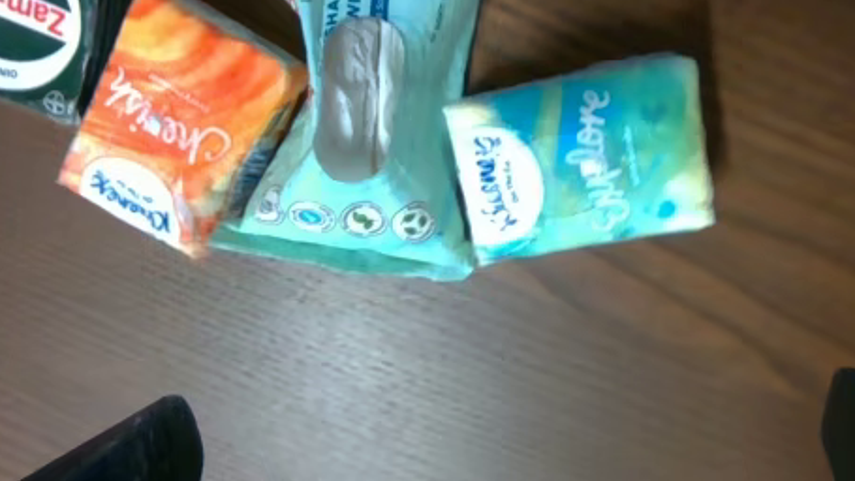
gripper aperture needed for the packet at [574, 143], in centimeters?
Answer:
5.0
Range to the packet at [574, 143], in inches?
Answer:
6.9
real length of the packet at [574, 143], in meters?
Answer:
0.070
